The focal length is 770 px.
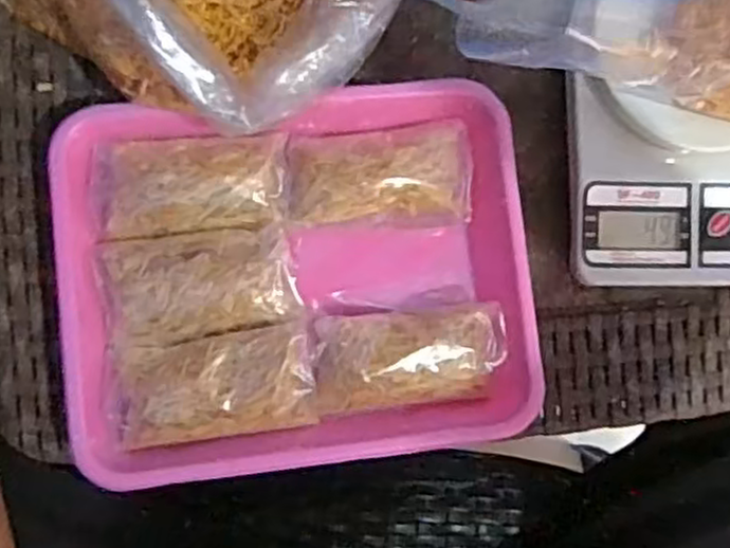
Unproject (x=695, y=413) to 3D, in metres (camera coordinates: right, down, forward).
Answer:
(0.179, 0.075, 0.418)

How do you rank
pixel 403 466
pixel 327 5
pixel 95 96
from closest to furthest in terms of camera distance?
pixel 327 5 → pixel 95 96 → pixel 403 466

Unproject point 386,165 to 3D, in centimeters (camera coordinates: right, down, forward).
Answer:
(1.1, -5.3, 37.7)

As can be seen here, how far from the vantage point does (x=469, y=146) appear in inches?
15.34

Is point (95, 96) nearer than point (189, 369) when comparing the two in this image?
No

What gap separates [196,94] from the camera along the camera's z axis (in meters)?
0.319

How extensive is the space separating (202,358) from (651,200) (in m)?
0.244

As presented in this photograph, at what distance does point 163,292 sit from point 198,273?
1.8 cm

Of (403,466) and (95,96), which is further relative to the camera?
(403,466)

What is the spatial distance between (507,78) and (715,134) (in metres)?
0.114

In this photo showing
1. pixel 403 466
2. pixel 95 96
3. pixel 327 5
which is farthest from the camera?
pixel 403 466

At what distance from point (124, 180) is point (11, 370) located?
111mm

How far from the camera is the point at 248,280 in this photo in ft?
1.203

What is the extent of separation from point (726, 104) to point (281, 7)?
8.89 inches

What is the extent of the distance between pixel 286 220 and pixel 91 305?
0.099 metres

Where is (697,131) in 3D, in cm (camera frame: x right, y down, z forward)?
(17.6, -7.5, 40.8)

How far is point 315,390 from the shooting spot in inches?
14.65

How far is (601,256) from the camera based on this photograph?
0.404 m

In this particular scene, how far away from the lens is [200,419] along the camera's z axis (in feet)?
1.180

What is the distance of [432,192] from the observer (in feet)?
1.275

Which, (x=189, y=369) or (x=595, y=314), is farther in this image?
(x=595, y=314)

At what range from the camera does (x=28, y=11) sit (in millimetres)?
392

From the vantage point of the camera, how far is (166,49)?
31.2cm
